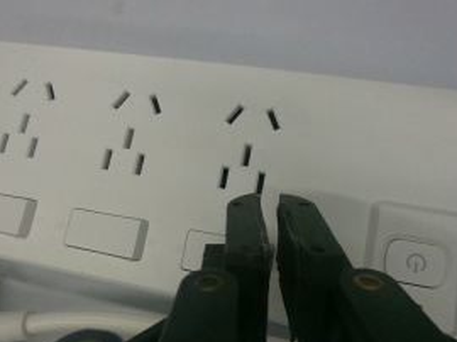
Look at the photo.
Locate the power button first; is the power strip on its left or right side in the image?
Left
Do you think the power button is narrow enough for the gripper fingers if they open to 4 cm? Reply YES or NO.
YES
Determine whether the power strip is down or up from the power button in the image.
Up
